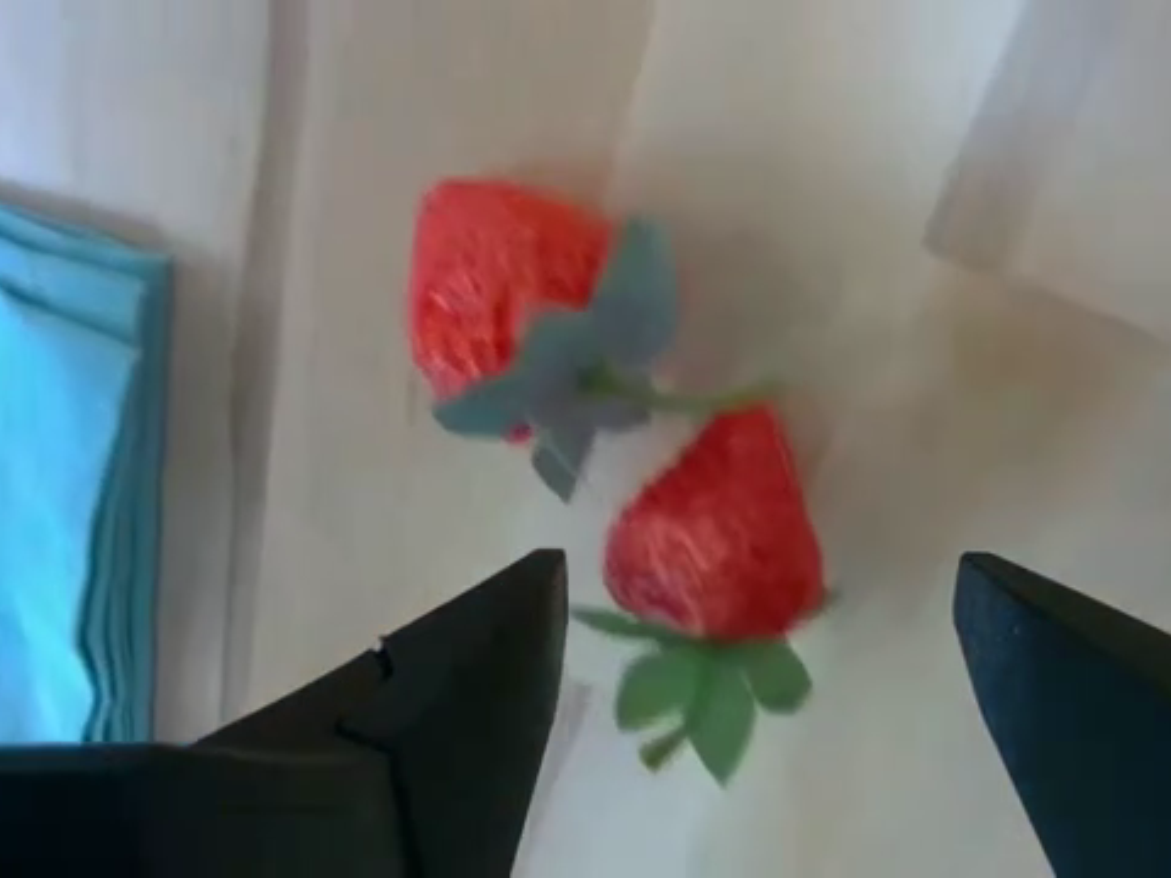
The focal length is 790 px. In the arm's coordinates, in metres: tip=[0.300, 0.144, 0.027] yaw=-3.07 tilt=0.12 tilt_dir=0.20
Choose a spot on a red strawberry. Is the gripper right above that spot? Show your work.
Red strawberry: pixel (716, 542)
Going straight down, the gripper lands at: (765, 579)
Error right in the image ≈ -0.007 m
Error up in the image ≈ 0.005 m
Image right, in the arm's axes = (cos(yaw), sin(yaw)) = (cos(-3.07), sin(-3.07)) = (-0.997, -0.072)
Image up, in the arm's axes = (-sin(yaw), cos(yaw)) = (0.072, -0.997)
Move = error right × image right + error up × image up = -0.007 × (-0.997, -0.072) + 0.005 × (0.072, -0.997) = (0.007, -0.004) m
New position = tip + move = (0.300, 0.144) + (0.007, -0.004) = (0.307, 0.140) m
Distance to move = √(0.007² + (-0.004)²) = 0.008 m
Lined up (within 0.02 m)? 0.008 < 0.02, so yes
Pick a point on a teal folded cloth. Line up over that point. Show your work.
Teal folded cloth: pixel (28, 464)
Going straight down, the gripper lands at: (765, 579)
Error right in the image ≈ -0.123 m
Error up in the image ≈ 0.008 m
Image right, in the arm's axes = (cos(yaw), sin(yaw)) = (cos(-3.07), sin(-3.07)) = (-0.997, -0.072)
Image up, in the arm's axes = (-sin(yaw), cos(yaw)) = (0.072, -0.997)
Move = error right × image right + error up × image up = -0.123 × (-0.997, -0.072) + 0.008 × (0.072, -0.997) = (0.123, 0.001) m
New position = tip + move = (0.300, 0.144) + (0.123, 0.001) = (0.423, 0.145) m
Distance to move = √(0.123² + 0.001²) = 0.123 m
Already lined up (within 0.02 m)? 0.123 ≥ 0.02, so no
